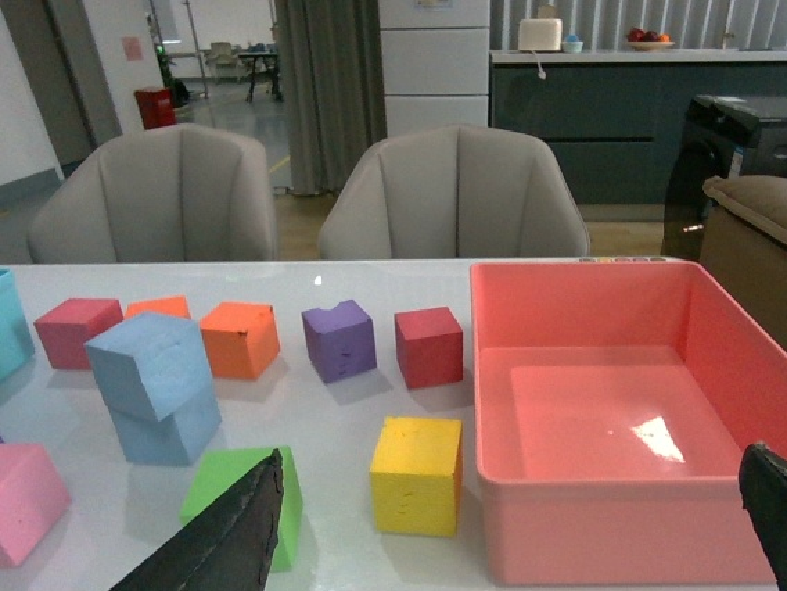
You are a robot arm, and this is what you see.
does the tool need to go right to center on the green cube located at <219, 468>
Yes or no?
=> No.
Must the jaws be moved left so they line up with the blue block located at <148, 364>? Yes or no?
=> Yes.
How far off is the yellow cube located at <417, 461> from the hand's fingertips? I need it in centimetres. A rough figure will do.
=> 30 cm.
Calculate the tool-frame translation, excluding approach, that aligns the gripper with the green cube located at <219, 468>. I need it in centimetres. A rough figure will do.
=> Left 16 cm; down 20 cm.
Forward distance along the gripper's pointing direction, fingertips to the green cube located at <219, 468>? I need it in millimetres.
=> 209 mm.
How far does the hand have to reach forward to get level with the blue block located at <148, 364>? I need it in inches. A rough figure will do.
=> 11 in.
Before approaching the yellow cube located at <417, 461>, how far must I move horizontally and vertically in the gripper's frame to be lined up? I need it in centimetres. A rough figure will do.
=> Left 3 cm; down 20 cm.
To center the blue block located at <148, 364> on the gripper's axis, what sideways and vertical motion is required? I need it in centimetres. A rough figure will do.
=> Left 23 cm; down 16 cm.
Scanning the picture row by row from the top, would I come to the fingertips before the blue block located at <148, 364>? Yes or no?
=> No.
